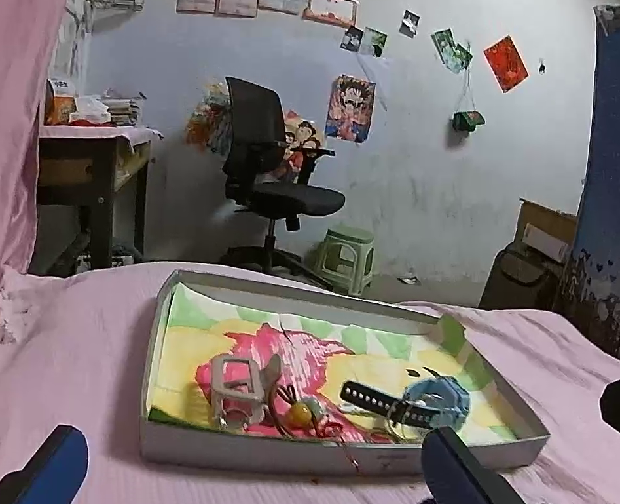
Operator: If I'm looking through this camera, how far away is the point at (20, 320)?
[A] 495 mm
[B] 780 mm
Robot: A
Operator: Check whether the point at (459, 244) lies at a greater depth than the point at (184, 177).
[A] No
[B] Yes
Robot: B
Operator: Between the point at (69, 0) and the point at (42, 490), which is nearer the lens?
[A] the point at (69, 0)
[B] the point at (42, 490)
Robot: B
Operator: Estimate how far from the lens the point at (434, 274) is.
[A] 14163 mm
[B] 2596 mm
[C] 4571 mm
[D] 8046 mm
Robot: B
